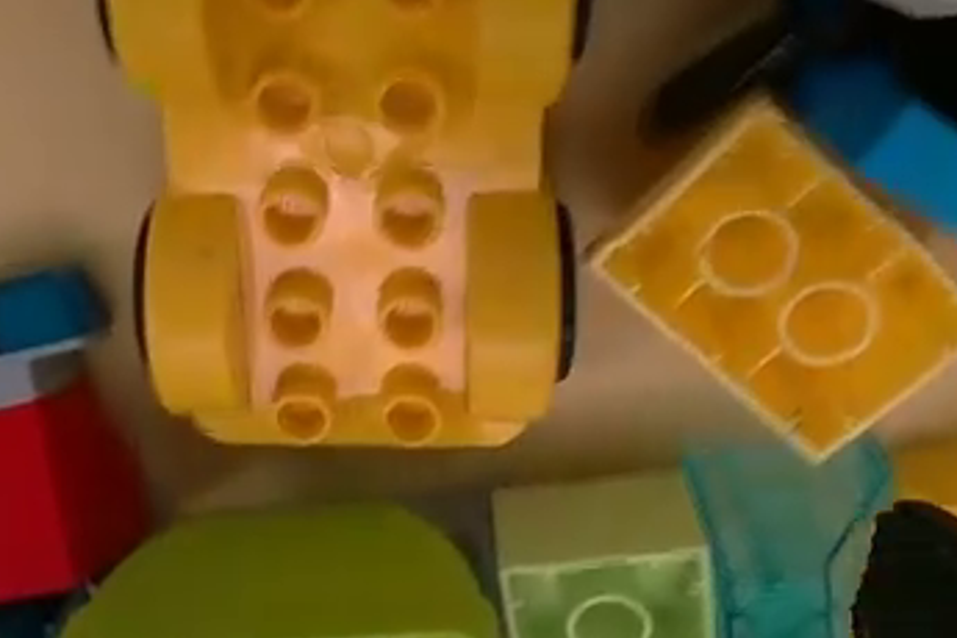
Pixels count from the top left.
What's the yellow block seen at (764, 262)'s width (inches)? approx. 1.3 in
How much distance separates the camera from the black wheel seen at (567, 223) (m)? approx. 0.153 m
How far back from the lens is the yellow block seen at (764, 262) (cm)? approx. 14.9 cm
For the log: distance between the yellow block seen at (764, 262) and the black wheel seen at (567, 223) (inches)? approx. 1.1 in
